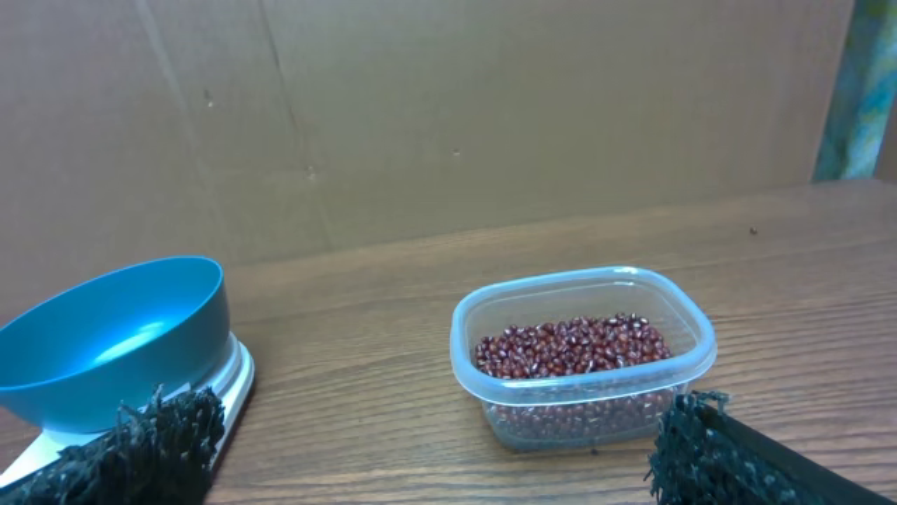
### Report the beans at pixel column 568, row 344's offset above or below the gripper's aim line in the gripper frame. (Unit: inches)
4.9 down

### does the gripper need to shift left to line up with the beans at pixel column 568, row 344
no

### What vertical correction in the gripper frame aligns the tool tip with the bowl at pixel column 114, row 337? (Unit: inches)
6.7 down

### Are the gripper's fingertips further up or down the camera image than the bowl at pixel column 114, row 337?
down

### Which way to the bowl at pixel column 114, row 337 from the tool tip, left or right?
left

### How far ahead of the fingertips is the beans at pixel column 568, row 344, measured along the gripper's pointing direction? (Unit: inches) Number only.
7.7

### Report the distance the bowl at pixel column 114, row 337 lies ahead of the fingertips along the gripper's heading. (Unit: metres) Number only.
0.263

